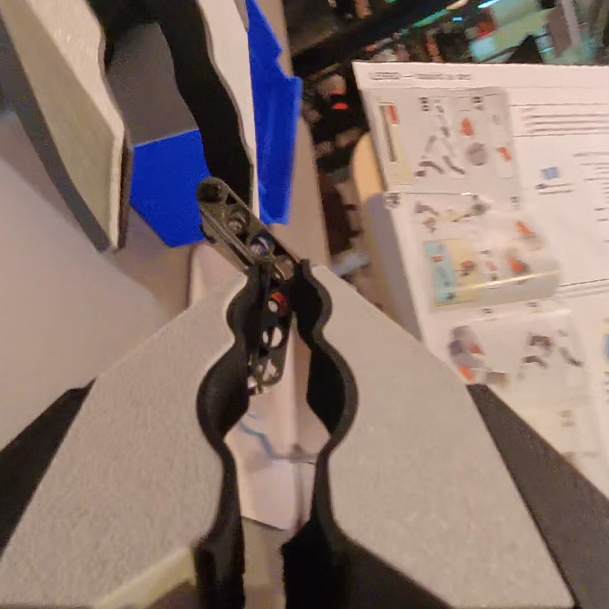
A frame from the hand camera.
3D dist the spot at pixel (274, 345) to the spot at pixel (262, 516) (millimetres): 383
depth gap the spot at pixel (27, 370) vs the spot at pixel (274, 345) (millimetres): 180
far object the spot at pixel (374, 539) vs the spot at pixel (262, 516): spot at pixel (262, 516)
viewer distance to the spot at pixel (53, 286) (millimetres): 356
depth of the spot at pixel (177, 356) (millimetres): 99
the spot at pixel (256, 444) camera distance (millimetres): 508
